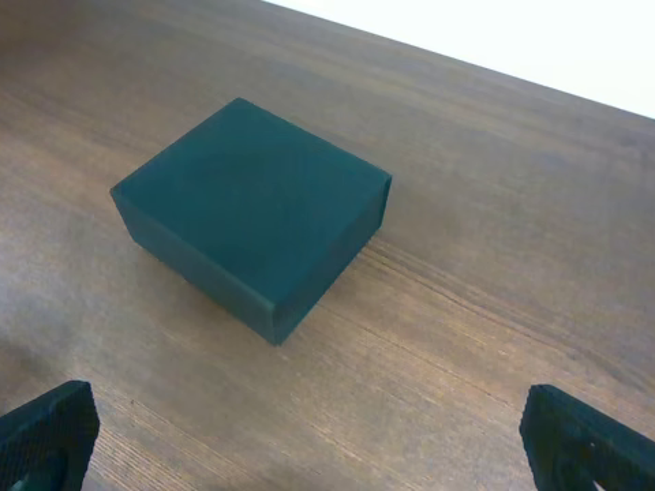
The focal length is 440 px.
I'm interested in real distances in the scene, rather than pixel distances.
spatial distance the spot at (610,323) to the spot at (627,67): 382 mm
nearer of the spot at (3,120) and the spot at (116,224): the spot at (116,224)
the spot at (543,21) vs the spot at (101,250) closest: the spot at (101,250)
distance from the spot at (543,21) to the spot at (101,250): 647 mm
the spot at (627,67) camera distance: 614 mm
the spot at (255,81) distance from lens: 656 mm
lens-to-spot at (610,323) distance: 449 mm
